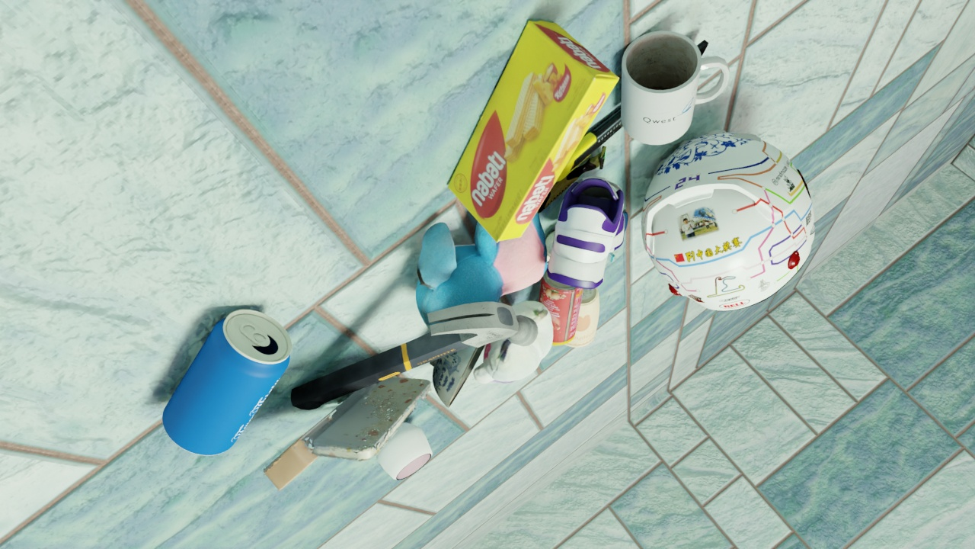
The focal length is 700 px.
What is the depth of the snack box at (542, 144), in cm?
68.3
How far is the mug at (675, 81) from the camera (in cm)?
78.6
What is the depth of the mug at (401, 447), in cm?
120.4
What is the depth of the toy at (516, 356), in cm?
106.6
